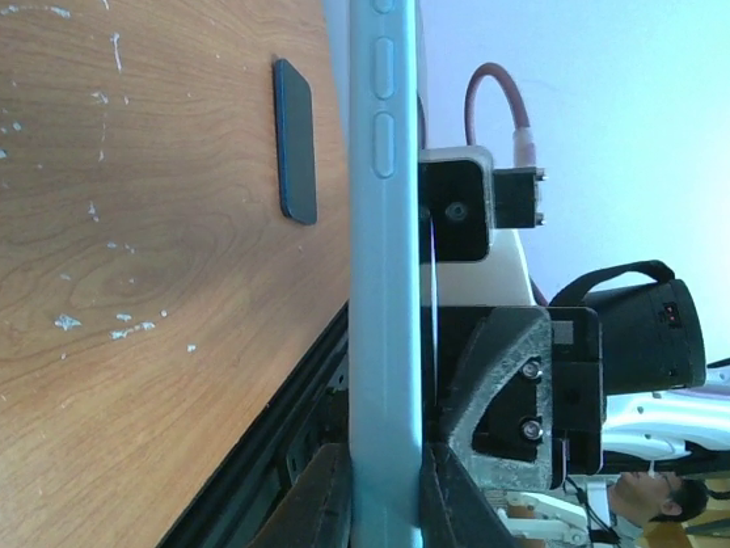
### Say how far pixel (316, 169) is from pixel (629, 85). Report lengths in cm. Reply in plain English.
Measured in 3D, the distance from pixel (316, 169) to pixel (629, 85) is 40.1 cm.

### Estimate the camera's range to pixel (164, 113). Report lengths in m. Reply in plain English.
The estimated depth of pixel (164, 113) from the camera is 0.304 m.

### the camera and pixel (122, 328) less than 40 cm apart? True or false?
true

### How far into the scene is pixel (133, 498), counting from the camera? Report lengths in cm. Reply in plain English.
Along the camera's viewing axis, pixel (133, 498) is 24.7 cm out.

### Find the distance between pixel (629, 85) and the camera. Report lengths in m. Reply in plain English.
The range from the camera to pixel (629, 85) is 0.624 m.

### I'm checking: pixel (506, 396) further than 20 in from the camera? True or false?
false

